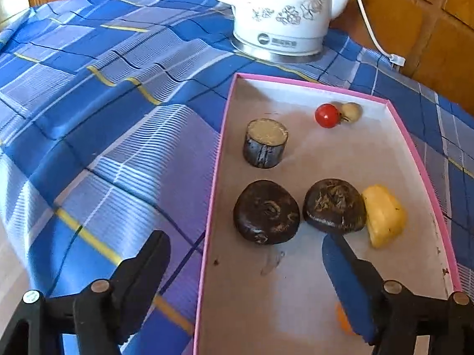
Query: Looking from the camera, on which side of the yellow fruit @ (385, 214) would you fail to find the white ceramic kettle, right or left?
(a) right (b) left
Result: (a) right
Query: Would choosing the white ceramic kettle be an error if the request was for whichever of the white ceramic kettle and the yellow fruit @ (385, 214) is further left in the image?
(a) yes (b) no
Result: (b) no
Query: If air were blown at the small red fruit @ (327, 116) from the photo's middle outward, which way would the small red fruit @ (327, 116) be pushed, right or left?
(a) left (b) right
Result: (b) right
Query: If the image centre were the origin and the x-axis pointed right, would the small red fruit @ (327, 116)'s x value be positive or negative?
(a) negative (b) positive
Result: (b) positive
